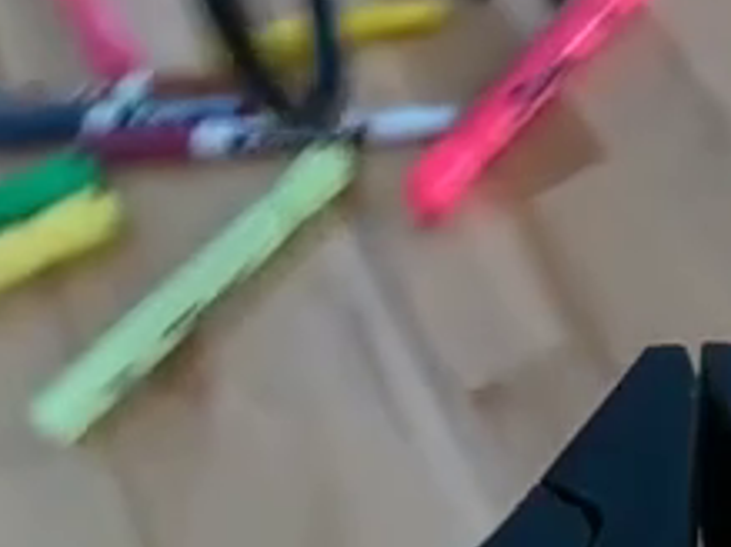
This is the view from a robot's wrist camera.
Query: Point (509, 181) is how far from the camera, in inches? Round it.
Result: 14
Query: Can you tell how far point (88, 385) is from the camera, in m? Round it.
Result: 0.35
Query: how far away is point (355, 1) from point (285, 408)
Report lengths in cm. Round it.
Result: 16
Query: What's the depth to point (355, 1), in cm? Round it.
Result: 41
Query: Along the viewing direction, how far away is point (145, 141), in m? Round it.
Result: 0.40
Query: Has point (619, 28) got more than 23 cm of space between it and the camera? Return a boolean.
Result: True
